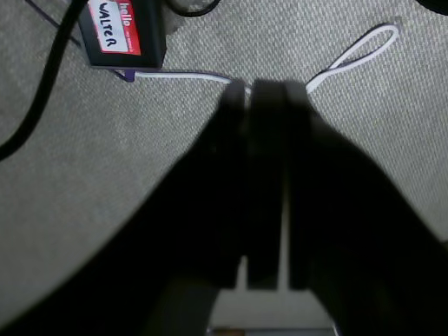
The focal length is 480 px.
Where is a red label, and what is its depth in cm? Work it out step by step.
Pixel: (120, 26)
Endpoints: (94, 31), (135, 22)
Size in the image = √((135 - 94)² + (31 - 22)²) = 42 px
Real size ≈ 5.0 cm
Depth = focal length · real size / size in the image = 480 · 5.0 / 42 = 57.1 cm
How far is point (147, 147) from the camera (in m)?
0.80
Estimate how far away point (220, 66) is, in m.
0.70
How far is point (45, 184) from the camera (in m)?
0.85
